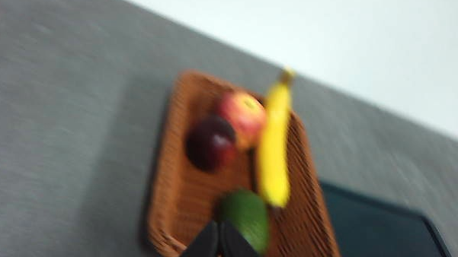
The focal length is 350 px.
> Suppose the picture is rotated 360 degrees. Which side of the gripper would the banana then be on, right or left?
right
> In OpenGL-style texture coordinates with v = 0 at the bottom of the image, which has the greater v, the dark purple-red fruit located at (210, 142) or the dull green avocado?
the dark purple-red fruit
> To measure how far the banana is from the gripper, holding the tape's zero end at the banana, which way would the tape run as seen from the camera, left or right?
left
